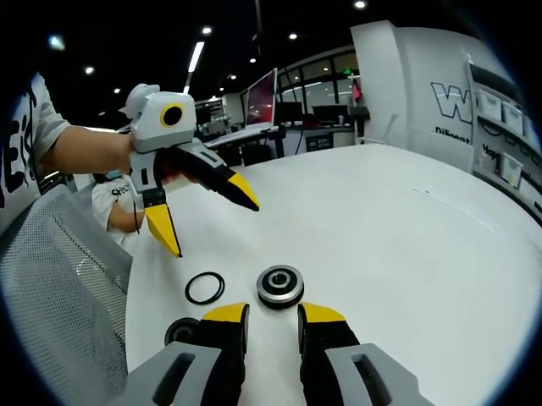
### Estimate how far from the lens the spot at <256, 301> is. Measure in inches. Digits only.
6

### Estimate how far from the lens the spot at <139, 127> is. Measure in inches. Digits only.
5

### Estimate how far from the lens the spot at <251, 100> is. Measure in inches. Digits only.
28

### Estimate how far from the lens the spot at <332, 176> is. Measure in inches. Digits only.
17

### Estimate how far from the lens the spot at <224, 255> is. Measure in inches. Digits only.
9

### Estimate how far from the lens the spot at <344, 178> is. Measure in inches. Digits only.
16

